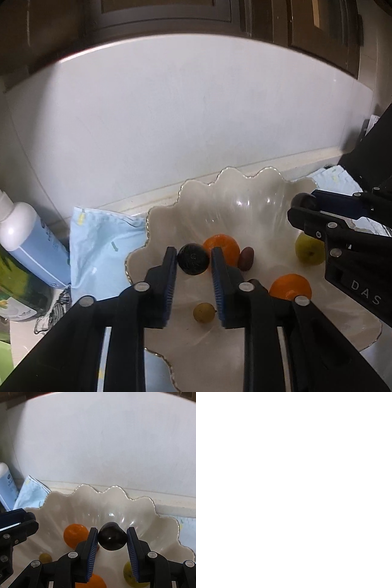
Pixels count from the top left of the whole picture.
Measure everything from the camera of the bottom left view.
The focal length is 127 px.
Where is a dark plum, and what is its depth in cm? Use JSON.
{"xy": [112, 538], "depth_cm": 10.9}
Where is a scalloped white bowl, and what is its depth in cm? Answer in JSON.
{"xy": [164, 519], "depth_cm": 19.3}
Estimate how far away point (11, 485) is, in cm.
23.3
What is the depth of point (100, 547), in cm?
21.2
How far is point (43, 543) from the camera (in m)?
0.19
